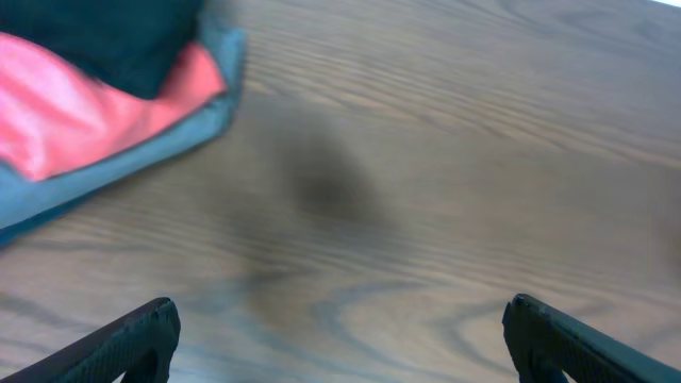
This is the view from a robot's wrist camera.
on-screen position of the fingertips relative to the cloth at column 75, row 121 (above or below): below
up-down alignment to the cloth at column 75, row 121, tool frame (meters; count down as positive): -0.017
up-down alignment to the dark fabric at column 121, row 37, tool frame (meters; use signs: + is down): -0.065
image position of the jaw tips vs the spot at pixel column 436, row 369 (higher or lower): higher
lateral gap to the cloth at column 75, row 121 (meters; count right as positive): -0.168
